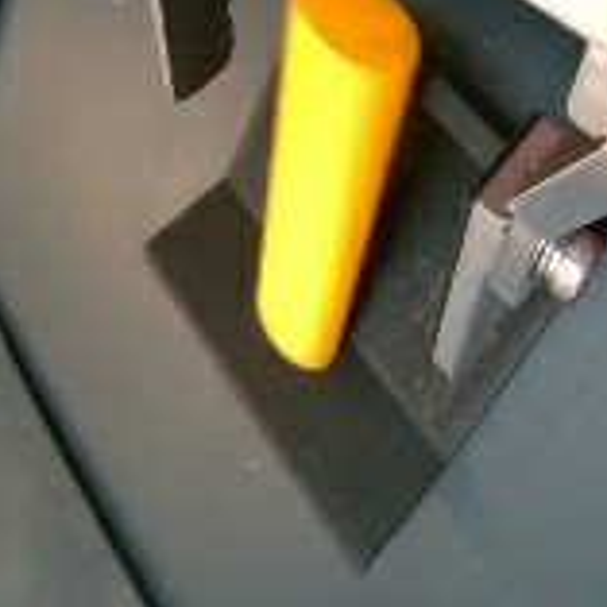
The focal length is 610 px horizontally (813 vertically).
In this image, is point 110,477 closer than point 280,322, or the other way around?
point 280,322

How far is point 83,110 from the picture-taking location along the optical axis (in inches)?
11.53

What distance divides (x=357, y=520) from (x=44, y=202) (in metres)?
0.216

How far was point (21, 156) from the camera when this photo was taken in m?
0.321

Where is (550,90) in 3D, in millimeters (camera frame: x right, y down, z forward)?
(76, -49, 186)

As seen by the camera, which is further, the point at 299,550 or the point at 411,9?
the point at 299,550

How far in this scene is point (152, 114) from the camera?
0.884 ft

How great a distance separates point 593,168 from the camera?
93 millimetres

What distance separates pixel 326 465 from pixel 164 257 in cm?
8.4

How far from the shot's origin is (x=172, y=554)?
0.286m

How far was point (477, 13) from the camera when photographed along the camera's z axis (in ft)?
0.640

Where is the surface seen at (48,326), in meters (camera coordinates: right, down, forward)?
(-0.137, 0.009, 0.321)

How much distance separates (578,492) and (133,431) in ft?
0.648

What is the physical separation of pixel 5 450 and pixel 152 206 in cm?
13.1

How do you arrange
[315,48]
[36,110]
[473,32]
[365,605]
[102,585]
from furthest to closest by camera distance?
[36,110] → [102,585] → [365,605] → [473,32] → [315,48]

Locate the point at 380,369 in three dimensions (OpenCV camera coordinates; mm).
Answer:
(27, 17, 214)

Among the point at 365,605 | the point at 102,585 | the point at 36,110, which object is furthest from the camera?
the point at 36,110

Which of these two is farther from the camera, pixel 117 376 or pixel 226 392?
pixel 117 376

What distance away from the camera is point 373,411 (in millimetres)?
210

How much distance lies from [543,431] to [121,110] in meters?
0.207

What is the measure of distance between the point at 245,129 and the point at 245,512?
0.121 m

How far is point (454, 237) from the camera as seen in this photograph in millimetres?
197

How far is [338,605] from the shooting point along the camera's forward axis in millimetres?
239
